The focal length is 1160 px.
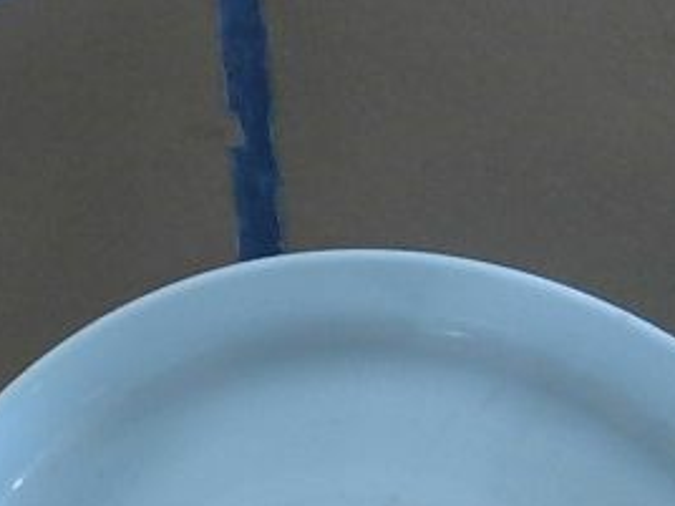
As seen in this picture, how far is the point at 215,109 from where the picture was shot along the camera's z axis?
0.776ft

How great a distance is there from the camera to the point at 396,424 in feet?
0.70

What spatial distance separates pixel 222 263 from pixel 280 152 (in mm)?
25

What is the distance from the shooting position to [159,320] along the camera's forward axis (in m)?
0.21

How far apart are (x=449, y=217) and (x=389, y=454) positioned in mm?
46

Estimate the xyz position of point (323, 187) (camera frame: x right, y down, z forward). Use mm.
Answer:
(-3, -13, 229)

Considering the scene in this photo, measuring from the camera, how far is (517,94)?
22.6 cm

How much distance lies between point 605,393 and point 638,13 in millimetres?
72

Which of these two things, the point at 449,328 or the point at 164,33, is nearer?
the point at 449,328

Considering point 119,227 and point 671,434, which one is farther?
point 119,227

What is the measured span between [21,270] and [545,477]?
112 mm

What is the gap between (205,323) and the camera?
21.3 cm

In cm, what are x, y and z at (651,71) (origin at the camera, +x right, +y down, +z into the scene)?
(5.6, -3.3, 22.2)

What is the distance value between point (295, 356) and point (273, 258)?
0.02 m

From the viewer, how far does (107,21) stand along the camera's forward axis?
24.5 centimetres

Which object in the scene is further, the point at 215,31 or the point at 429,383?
the point at 215,31

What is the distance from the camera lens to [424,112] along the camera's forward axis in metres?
0.23

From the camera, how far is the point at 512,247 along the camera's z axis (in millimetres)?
220

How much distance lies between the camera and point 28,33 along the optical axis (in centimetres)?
24.8

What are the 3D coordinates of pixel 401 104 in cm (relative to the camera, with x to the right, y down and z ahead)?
(1.2, -2.9, 23.0)

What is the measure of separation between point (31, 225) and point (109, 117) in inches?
1.10
